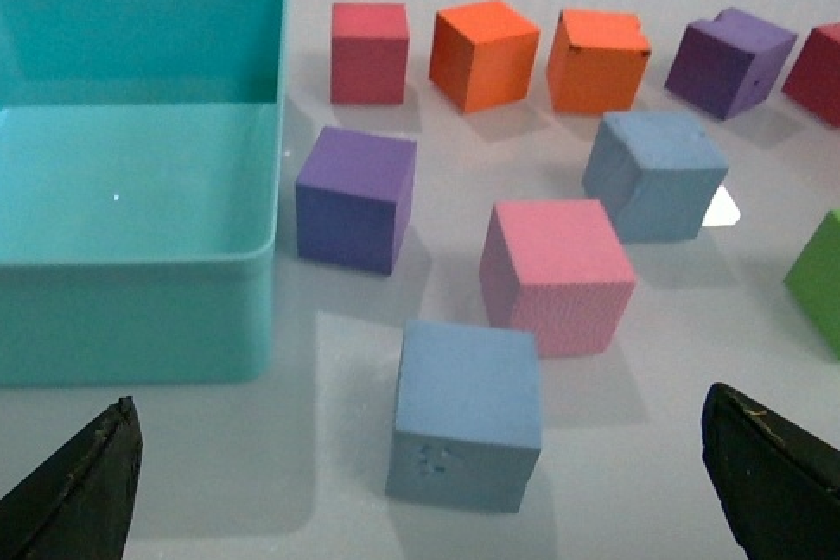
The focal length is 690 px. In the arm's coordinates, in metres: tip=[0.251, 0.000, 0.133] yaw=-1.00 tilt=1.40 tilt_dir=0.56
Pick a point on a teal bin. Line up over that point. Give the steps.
Teal bin: pixel (31, 201)
Going straight down, the gripper lands: below the image
Error right in the image ≈ -0.209 m
Error up in the image ≈ 0.313 m
Image right, in the arm's axes = (cos(yaw), sin(yaw)) = (cos(-1.00), sin(-1.00)) = (0.540, -0.841)
Image up, in the arm's axes = (-sin(yaw), cos(yaw)) = (0.841, 0.540)
Move = error right * image right + error up * image up = -0.209 * (0.540, -0.841) + 0.313 * (0.841, 0.540) = (0.150, 0.345) m
Target = tip + move = (0.251, 0.000) + (0.150, 0.345) = (0.401, 0.345) m
Length of the move = sqrt(0.150^2 + 0.345^2) = 0.376 m
Lined up before moving (within 0.02 m)? 0.376 >= 0.02, so no
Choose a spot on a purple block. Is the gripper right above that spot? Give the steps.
Purple block: pixel (353, 185)
Going straight down, the gripper lands: below the image
Error right in the image ≈ 0.005 m
Error up in the image ≈ 0.251 m
Image right, in the arm's axes = (cos(yaw), sin(yaw)) = (cos(-1.00), sin(-1.00)) = (0.540, -0.841)
Image up, in the arm's axes = (-sin(yaw), cos(yaw)) = (0.841, 0.540)
Move = error right * image right + error up * image up = 0.005 * (0.540, -0.841) + 0.251 * (0.841, 0.540) = (0.214, 0.131) m
Target = tip + move = (0.251, 0.000) + (0.214, 0.131) = (0.465, 0.131) m
Length of the move = sqrt(0.214^2 + 0.131^2) = 0.251 m
Lined up (within 0.02 m)? 0.251 >= 0.02, so no
